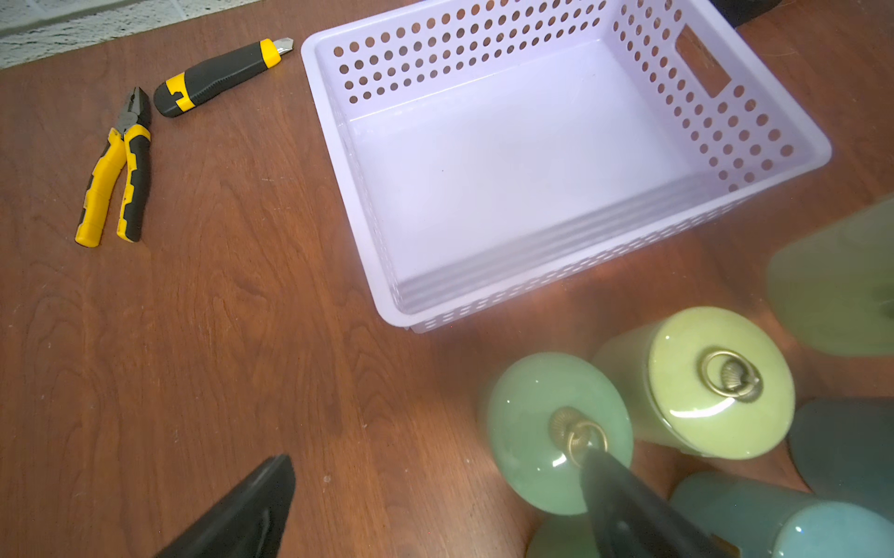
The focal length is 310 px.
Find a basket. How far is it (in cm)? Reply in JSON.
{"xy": [532, 140], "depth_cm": 32.7}
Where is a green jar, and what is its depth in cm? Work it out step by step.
Position in the image: (551, 394)
Edge pixels: (507, 481), (605, 377)
Span in the image = sqrt((605 - 507)^2 + (481 - 377)^2) = 143 px
Real span: about 7.6 cm
Distance = focal length * real span / span in the image = 310 * 7.6 / 143 = 16.5 cm
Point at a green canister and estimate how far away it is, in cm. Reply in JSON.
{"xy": [700, 375], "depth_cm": 17.0}
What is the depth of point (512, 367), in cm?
18.5
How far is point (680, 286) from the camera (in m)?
0.280
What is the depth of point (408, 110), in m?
0.343
